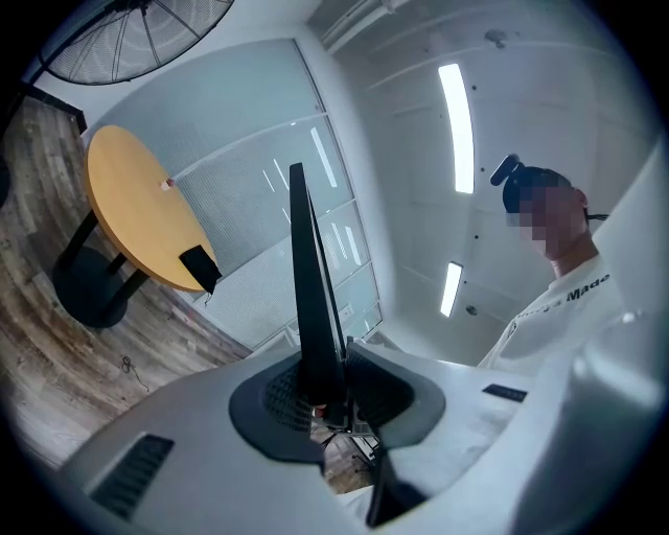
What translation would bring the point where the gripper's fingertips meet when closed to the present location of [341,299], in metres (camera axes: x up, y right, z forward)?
(-0.485, 0.146, 2.540)

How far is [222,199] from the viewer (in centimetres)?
126.7

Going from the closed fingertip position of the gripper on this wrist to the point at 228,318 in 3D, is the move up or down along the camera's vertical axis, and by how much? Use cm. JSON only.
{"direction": "down", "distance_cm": 59.1}

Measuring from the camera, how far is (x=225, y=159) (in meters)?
1.133

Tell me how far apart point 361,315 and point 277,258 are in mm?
2132

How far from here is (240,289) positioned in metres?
1.717

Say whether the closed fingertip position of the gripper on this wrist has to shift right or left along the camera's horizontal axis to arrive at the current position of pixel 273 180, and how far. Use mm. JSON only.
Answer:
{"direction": "left", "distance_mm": 611}

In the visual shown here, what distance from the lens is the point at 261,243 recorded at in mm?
1647

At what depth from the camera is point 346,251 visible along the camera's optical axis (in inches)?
90.73

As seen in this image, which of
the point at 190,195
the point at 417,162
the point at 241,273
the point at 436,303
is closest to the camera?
the point at 190,195

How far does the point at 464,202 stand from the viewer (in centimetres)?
168.7

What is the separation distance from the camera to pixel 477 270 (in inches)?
77.54

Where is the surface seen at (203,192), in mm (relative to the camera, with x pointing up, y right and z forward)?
(700, -1199, 1151)

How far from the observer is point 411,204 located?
2.391 metres

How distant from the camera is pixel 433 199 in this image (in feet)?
6.734

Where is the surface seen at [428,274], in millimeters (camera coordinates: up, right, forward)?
(-130, 1903, 2863)

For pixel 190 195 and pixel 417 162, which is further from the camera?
pixel 417 162

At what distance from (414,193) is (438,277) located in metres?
1.618

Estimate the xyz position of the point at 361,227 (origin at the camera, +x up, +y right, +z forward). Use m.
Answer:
(0.597, 0.424, 2.260)

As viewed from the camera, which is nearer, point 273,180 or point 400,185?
point 273,180

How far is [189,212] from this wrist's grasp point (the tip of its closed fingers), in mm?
1336

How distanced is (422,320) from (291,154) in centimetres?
426.9

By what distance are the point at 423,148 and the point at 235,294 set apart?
10.245ft

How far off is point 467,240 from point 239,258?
9.996ft

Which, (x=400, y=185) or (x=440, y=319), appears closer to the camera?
(x=400, y=185)

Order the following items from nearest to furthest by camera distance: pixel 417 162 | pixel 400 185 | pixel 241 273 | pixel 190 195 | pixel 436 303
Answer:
pixel 190 195
pixel 241 273
pixel 417 162
pixel 400 185
pixel 436 303

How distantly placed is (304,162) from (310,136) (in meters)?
0.310
